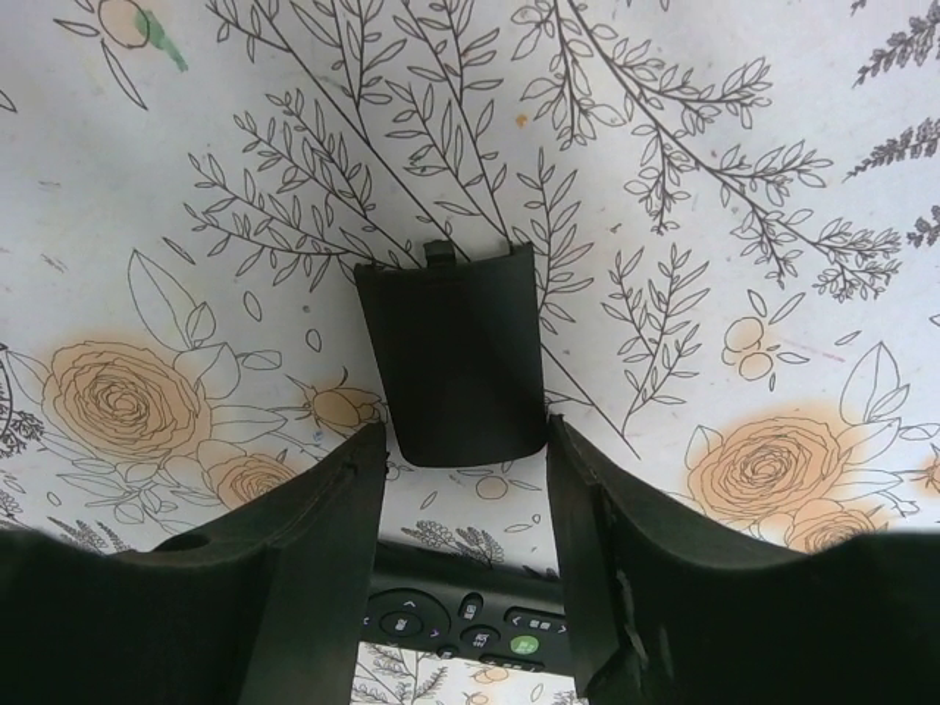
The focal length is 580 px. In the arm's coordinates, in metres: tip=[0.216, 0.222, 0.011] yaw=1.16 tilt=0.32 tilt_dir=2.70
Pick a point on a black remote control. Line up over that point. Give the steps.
Black remote control: pixel (445, 605)
Where the gripper would land: (465, 433)
Gap right in the picture ≈ -0.006 m
Gap up in the picture ≈ -0.058 m
Picture right, in the arm's axes = (cos(yaw), sin(yaw)) = (cos(1.16), sin(1.16)) = (0.399, 0.917)
Picture up, in the arm's axes = (-sin(yaw), cos(yaw)) = (-0.917, 0.399)
Move = gap right × picture right + gap up × picture up = -0.006 × (0.399, 0.917) + (-0.058) × (-0.917, 0.399) = (0.051, -0.029) m
New position = tip + move = (0.216, 0.222) + (0.051, -0.029) = (0.267, 0.193) m
Length of the move = √(0.051² + (-0.029)²) = 0.059 m
Lined up before the move (within 0.02 m)? 0.059 ≥ 0.02, so no
